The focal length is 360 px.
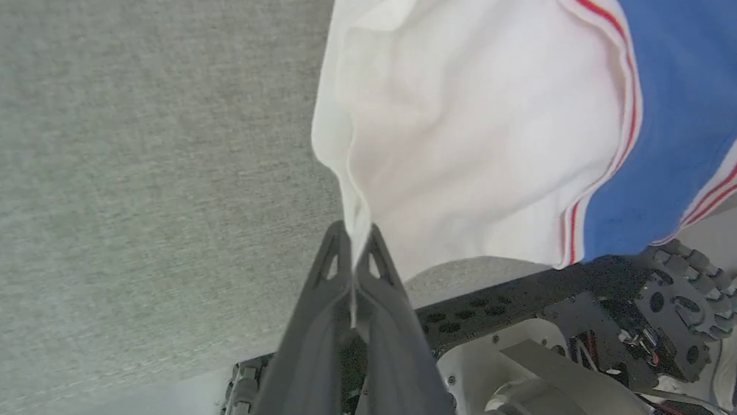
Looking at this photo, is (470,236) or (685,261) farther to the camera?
(685,261)

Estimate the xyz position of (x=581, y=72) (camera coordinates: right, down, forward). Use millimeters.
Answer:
(86, -54, 142)

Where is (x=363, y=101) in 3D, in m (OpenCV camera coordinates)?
(-0.001, -0.034, 0.116)

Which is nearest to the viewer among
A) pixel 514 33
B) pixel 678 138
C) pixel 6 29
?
pixel 6 29

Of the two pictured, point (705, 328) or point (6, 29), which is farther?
point (705, 328)

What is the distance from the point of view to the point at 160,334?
127 millimetres

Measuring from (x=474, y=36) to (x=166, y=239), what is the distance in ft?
0.412

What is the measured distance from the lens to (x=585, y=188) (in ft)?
0.517

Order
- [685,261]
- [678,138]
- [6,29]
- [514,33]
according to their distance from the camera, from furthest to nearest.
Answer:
[685,261] > [678,138] > [514,33] > [6,29]

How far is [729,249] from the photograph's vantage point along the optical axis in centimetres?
67.2

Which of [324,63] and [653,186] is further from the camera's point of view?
[653,186]

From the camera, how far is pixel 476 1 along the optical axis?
4.73 inches

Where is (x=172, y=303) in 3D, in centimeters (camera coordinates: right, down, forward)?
(-6.9, 3.4, 12.6)

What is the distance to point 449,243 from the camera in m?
0.147

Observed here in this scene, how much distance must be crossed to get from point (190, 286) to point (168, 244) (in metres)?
0.018

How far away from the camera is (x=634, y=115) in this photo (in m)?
0.151

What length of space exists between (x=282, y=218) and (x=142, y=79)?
0.061 meters

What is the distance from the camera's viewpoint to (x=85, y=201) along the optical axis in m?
0.108

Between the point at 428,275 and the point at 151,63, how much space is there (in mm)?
130

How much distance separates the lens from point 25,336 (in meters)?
0.112

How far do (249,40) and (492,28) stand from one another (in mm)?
83

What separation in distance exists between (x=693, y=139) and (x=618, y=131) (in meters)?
0.055

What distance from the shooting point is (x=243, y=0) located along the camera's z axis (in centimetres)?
11.0
